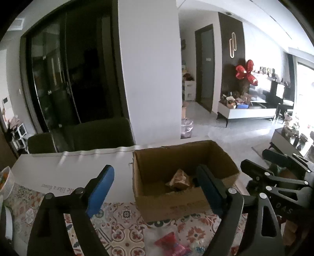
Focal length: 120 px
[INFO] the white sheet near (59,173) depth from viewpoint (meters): 0.414
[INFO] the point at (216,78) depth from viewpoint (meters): 2.073
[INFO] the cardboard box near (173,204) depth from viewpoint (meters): 0.215
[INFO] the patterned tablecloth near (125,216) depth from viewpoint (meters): 0.287
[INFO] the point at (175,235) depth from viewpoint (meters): 0.232
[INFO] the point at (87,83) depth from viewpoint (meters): 1.183
